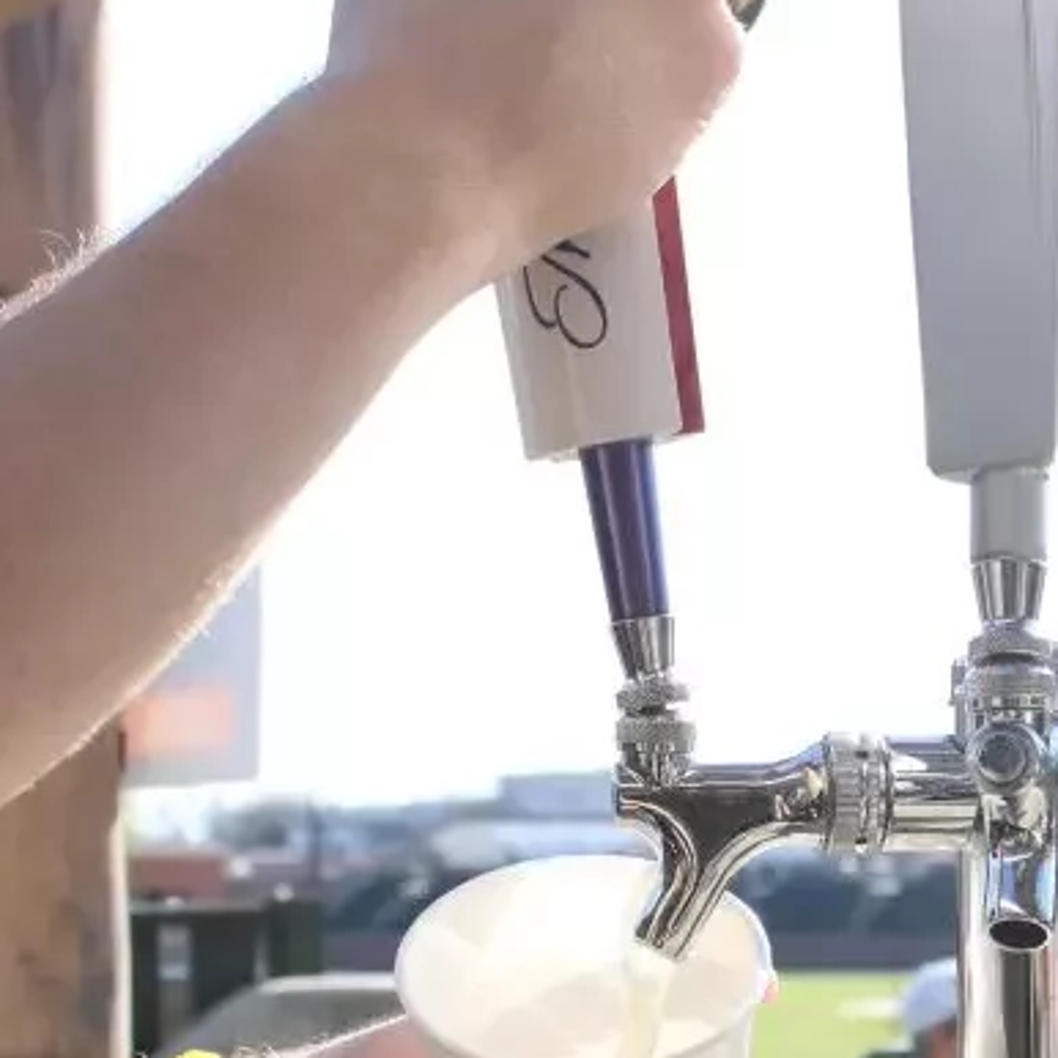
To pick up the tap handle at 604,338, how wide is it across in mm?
46

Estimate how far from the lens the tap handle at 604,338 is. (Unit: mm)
786

